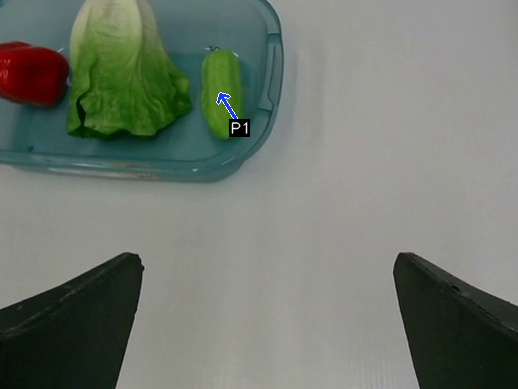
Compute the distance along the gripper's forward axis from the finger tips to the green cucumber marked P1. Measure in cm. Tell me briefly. 32.0cm forward.
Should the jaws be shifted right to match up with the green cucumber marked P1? no
